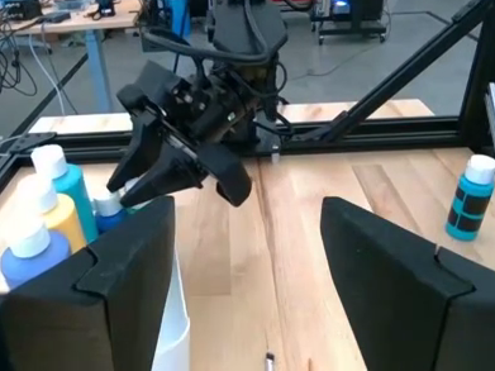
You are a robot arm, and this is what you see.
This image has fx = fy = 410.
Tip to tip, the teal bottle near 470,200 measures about 4.0 inches.
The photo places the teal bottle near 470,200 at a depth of 17.7 inches.
